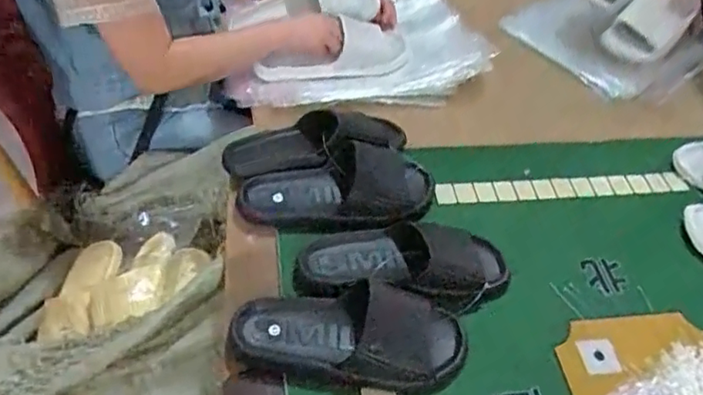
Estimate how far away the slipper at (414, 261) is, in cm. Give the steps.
Opposite edges: (298, 253), (509, 276)
Actual span parallel to the image plane ≈ 27.3 cm
Apparent span = √((509 - 298)² + (276 - 253)²) = 212 px
Focal length ≈ 600 px
Depth = focal length × actual span / apparent span = 600 × 27.3 / 212 = 77.3 cm
